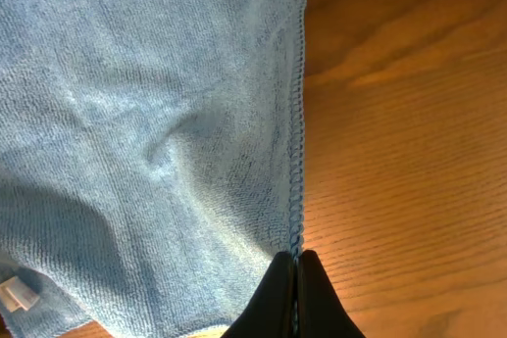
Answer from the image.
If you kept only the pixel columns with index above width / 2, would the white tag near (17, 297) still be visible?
No
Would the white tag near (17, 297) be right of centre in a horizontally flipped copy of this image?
Yes
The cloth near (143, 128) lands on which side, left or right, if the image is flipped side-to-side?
Right
